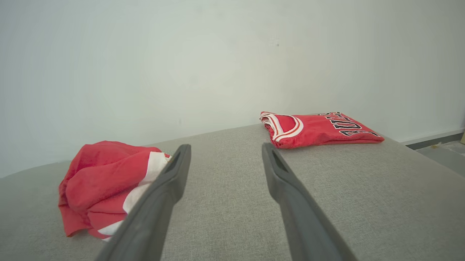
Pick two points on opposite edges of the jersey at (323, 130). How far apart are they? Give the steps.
Real span: about 21.0 cm
Edge pixels: (267, 130), (372, 130)
Span in pixels = 372 - 267 = 105 px
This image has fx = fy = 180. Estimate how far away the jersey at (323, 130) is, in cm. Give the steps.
Depth = focal length * real span / span in pixels = 180 * 21.0 / 105 = 36.0 cm
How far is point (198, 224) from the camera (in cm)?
22.5
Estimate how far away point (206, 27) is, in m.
0.541
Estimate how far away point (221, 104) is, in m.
0.638
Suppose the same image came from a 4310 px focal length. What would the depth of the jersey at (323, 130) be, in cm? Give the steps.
Depth = focal length * real span / span in pixels = 4310 * 21.0 / 105 = 862.0 cm
